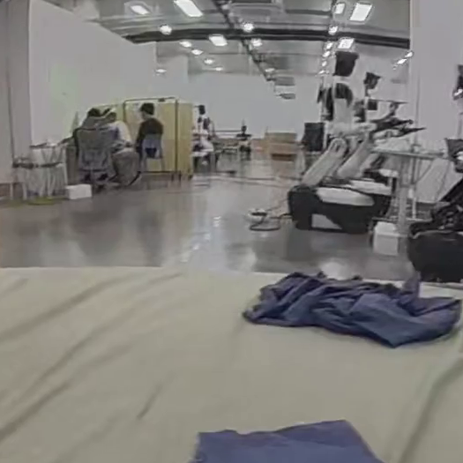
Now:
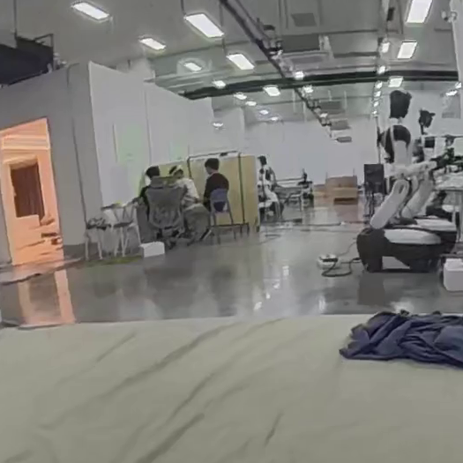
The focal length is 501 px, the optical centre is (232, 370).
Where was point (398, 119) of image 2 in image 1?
[341, 77]
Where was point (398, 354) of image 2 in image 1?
[307, 321]
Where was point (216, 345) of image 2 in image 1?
[109, 298]
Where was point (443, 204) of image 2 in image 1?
[381, 167]
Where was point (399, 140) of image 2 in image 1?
[340, 98]
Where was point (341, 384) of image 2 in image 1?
[238, 352]
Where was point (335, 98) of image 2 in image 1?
[282, 54]
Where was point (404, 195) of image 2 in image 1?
[341, 154]
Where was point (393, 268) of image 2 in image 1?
[323, 227]
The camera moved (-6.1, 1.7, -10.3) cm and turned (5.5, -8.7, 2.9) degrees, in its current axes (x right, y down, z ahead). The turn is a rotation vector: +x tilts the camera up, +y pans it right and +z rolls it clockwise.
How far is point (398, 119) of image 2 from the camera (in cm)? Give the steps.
Match in image 1: (341, 77)
Lens distortion: too large to triangulate
Depth ≈ 383.2 cm
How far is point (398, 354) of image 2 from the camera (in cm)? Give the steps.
Match in image 1: (307, 321)
Lens distortion: too large to triangulate
Depth ≈ 89.0 cm
